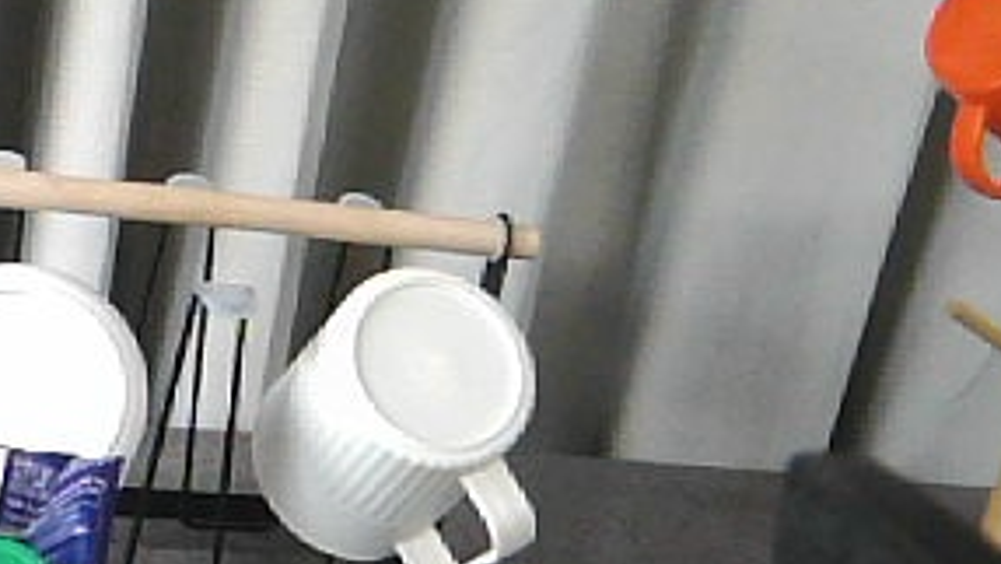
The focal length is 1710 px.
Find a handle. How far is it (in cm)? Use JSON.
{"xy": [495, 495], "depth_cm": 59.2}
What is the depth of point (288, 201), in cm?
64.4
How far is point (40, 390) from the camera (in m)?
0.556
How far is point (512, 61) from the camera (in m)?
0.799
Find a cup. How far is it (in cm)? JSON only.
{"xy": [393, 418], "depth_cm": 58.7}
